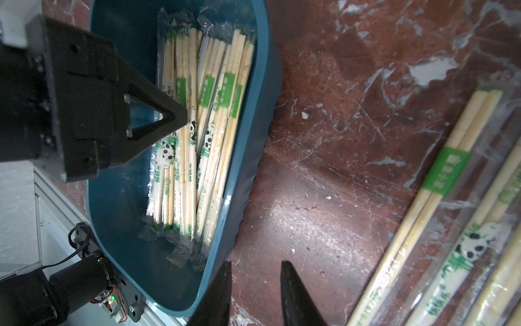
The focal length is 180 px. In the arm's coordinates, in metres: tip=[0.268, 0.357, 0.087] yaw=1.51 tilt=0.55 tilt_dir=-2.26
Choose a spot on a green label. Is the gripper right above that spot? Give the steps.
Green label: pixel (447, 168)
Where the gripper would land: (294, 212)
Offset right in the image ≈ 0.092 m
Offset up in the image ≈ 0.046 m
Image right, in the arm's axes = (cos(yaw), sin(yaw)) = (cos(1.51), sin(1.51)) = (0.061, 0.998)
Image up, in the arm's axes = (-sin(yaw), cos(yaw)) = (-0.998, 0.061)
Move = offset right · image right + offset up · image up = 0.092 · (0.061, 0.998) + 0.046 · (-0.998, 0.061) = (-0.040, 0.095) m
New position = tip + move = (0.268, 0.357) + (-0.040, 0.095) = (0.228, 0.452) m
Distance to move = √((-0.040)² + 0.095²) = 0.103 m
Lined up (within 0.02 m)? 0.103 ≥ 0.02, so no
